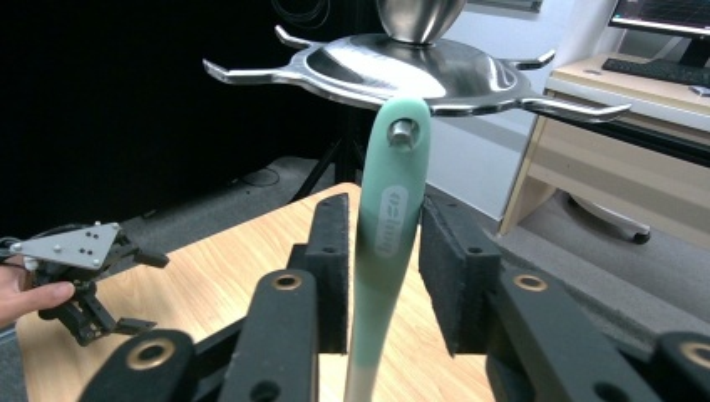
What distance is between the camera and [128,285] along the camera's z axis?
0.543m

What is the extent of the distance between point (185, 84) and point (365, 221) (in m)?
1.573

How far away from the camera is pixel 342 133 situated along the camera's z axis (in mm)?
1763

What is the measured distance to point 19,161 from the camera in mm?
1176

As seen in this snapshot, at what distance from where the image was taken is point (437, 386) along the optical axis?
438 millimetres

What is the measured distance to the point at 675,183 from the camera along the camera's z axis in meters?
1.141

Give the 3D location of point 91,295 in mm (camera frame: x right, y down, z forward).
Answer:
(-290, 105, 398)

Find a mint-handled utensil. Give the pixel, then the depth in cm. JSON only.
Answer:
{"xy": [389, 243], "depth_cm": 10.3}

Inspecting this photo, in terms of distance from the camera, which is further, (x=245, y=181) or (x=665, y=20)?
(x=245, y=181)

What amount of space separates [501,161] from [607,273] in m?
0.628

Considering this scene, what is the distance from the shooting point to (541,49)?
1.241 metres

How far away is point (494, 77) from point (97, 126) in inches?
60.47

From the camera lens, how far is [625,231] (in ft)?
5.558

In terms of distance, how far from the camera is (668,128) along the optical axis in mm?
1083

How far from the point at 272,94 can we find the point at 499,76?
1778mm

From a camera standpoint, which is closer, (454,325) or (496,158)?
(454,325)

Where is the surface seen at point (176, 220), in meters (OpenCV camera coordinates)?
(-0.802, 0.089, 1.639)

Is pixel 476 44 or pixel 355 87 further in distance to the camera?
pixel 476 44
